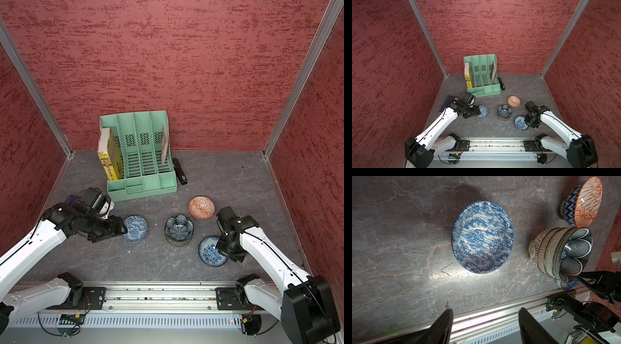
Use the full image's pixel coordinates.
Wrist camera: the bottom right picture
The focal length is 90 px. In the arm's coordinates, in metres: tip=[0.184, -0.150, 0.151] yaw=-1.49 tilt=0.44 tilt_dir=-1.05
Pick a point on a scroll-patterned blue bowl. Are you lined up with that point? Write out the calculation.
Scroll-patterned blue bowl: pixel (482, 237)
Where the gripper would land: (461, 265)
Error right in the image ≈ 0.048 m
Error up in the image ≈ 0.060 m
Image right, in the arm's axes = (cos(yaw), sin(yaw)) = (cos(-1.49), sin(-1.49)) = (0.081, -0.997)
Image up, in the arm's axes = (-sin(yaw), cos(yaw)) = (0.997, 0.081)
Move = error right * image right + error up * image up = 0.048 * (0.081, -0.997) + 0.060 * (0.997, 0.081) = (0.064, -0.043) m
Target = tip + move = (0.184, -0.150) + (0.064, -0.043) = (0.248, -0.193) m
Distance to move = sqrt(0.064^2 + (-0.043)^2) = 0.077 m
Lined up (within 0.02 m)? 0.077 >= 0.02, so no
